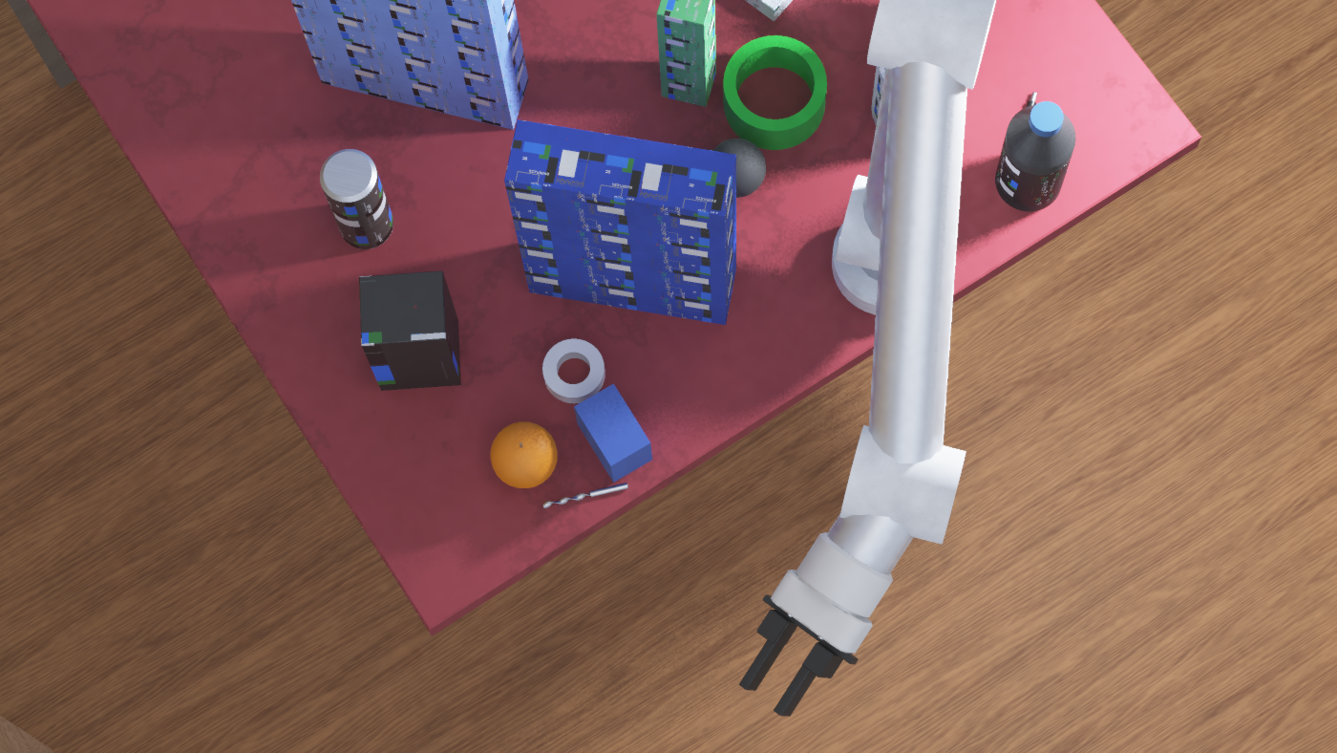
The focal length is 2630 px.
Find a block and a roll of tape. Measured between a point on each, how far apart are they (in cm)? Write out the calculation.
Block: pixel (613, 433), depth ≈ 242.2 cm
Roll of tape: pixel (568, 353), depth ≈ 248.8 cm
Offset across the image ≈ 8.6 cm
Depth offset = 248.8 − 242.2 = 6.6 cm
Straight-line distance = √(offset across the image² + depth offset²) = √(8.6² + 6.6²) = 10.8 cm
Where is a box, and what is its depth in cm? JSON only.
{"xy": [410, 330], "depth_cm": 236.8}
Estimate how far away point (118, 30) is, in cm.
262.0
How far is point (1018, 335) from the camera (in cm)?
348.7
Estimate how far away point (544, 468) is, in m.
2.428
